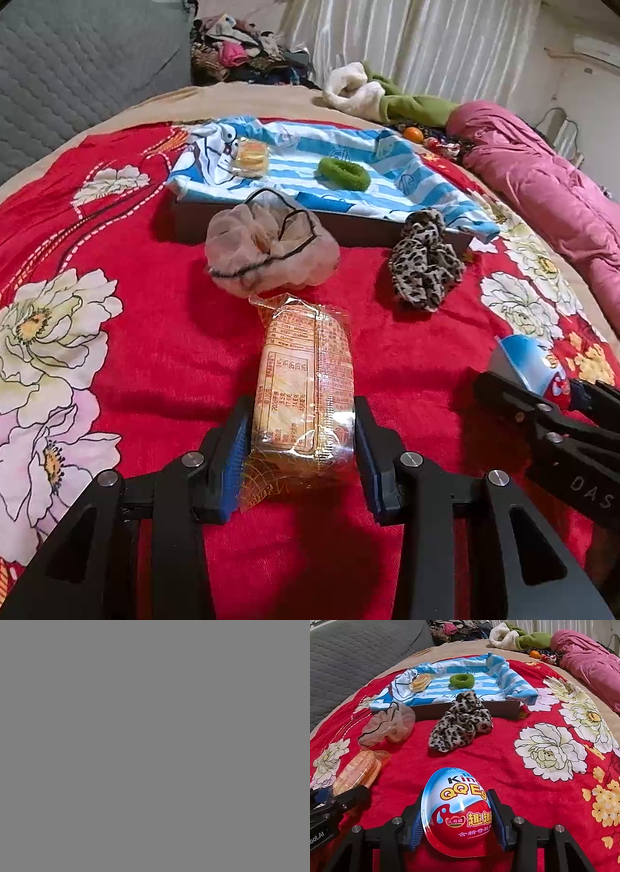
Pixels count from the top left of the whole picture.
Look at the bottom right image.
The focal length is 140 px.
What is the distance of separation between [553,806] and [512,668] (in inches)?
15.72

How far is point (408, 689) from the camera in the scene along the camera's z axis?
1.217ft

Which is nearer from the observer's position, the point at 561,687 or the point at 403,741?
the point at 403,741

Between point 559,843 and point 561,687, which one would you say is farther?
point 561,687

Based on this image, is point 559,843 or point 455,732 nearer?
point 559,843

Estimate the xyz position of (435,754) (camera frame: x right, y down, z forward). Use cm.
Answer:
(-3.8, 1.1, 18.5)

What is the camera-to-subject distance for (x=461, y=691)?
31.4 centimetres

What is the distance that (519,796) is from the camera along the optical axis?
13.7 centimetres

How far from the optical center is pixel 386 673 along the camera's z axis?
677 mm

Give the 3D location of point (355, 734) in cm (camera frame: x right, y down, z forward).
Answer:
(-24.4, -3.1, 25.4)

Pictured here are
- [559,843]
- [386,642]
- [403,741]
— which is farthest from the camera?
[386,642]

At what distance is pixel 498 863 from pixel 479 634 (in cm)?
210.5

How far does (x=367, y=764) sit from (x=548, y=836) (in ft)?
0.61

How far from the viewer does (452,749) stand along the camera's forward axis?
0.18 m

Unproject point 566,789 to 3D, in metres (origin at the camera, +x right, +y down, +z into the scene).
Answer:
(0.118, 0.047, 0.129)

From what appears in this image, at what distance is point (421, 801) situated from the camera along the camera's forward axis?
0.09 metres

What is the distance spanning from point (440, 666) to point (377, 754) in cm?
34.7

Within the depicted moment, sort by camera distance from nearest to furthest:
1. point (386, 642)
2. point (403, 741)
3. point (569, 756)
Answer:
1. point (569, 756)
2. point (403, 741)
3. point (386, 642)

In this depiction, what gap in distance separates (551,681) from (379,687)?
0.58m

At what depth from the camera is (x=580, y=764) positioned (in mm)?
144

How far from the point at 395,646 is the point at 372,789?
1.21m

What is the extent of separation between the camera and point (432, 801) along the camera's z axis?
0.09m

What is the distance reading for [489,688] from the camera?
1.061 feet
